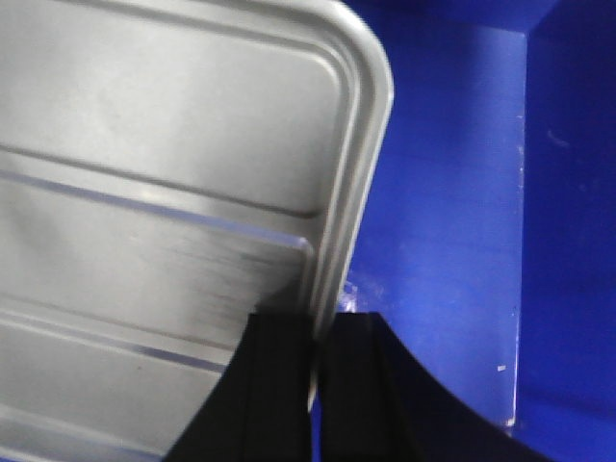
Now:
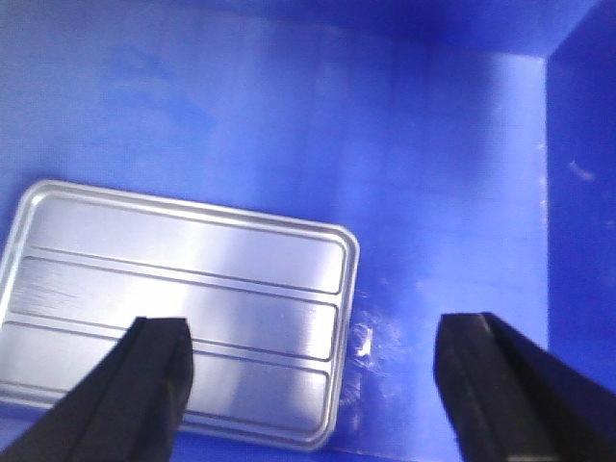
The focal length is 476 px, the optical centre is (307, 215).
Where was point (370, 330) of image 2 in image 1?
[355, 288]
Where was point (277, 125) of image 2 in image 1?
hidden
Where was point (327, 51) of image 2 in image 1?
hidden
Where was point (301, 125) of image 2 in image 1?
hidden
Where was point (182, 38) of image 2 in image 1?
out of view
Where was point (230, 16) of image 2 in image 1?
out of view
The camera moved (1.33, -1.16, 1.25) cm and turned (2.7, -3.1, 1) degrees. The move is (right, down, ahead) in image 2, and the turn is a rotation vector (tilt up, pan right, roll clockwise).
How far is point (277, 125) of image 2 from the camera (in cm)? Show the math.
Same point in image 1: hidden, so can't triangulate
Estimated depth ~ 37.2 cm
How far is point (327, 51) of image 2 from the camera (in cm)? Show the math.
Same point in image 1: hidden, so can't triangulate
Estimated depth ~ 38.7 cm
